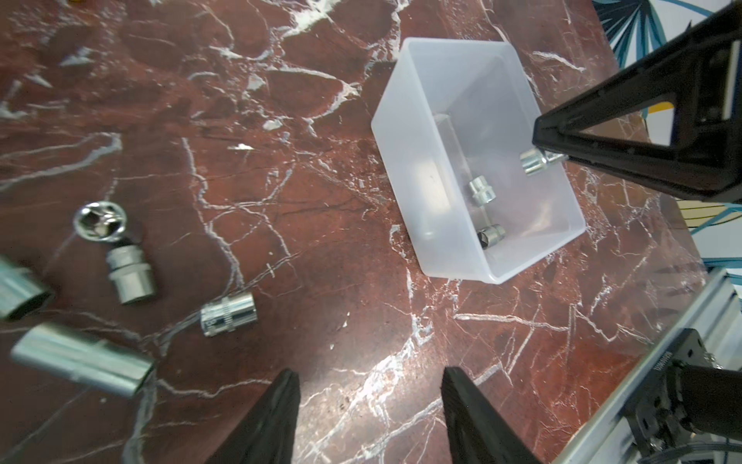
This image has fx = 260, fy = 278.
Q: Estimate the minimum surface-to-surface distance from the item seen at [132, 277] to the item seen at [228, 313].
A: ~0.024 meters
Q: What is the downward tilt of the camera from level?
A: ~63 deg
